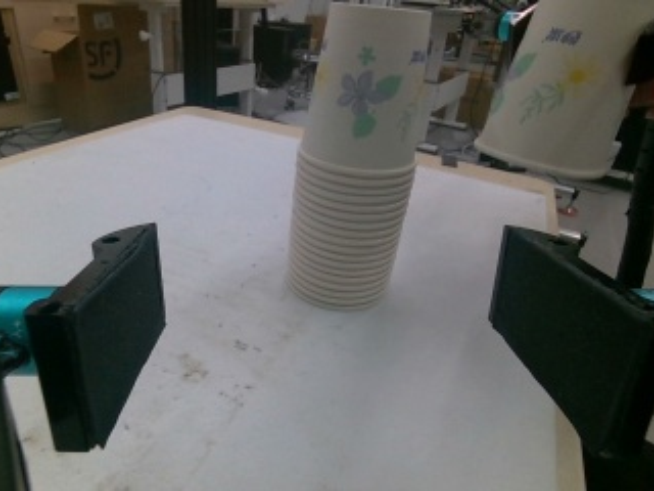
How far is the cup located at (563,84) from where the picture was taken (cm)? It's roughly 21.8 cm from the lens.
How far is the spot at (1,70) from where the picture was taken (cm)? It's roughly 217.2 cm from the lens.
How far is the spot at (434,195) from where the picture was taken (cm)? It's roughly 48.6 cm from the lens.
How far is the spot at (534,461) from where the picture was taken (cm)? It's roughly 21.0 cm from the lens.
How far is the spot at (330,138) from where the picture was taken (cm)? It's roughly 24.2 cm from the lens.
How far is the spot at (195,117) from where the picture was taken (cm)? It's roughly 65.2 cm from the lens.
